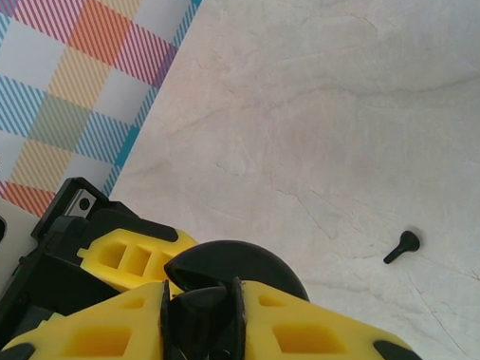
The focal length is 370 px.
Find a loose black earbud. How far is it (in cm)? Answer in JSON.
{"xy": [401, 247], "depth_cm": 28.8}
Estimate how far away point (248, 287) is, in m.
0.08
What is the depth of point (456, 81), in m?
0.30
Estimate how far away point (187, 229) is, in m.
0.50
